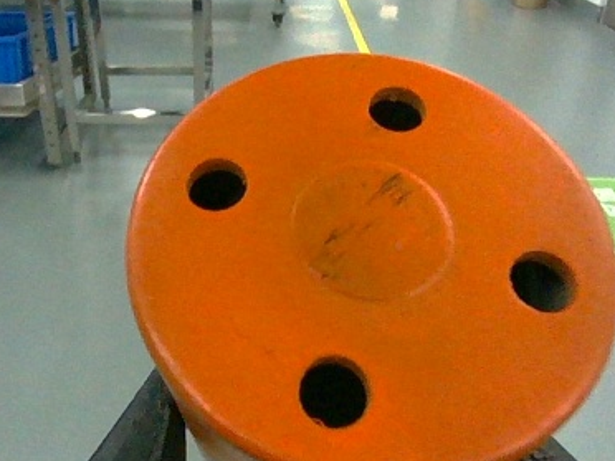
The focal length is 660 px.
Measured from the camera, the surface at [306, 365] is 6 centimetres away.
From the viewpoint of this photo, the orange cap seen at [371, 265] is 6 centimetres away.
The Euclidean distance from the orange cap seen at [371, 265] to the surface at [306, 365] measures 1 centimetre.
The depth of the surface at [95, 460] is 7 centimetres.
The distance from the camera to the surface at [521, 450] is 6 centimetres.
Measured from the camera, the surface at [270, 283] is 6 centimetres away.
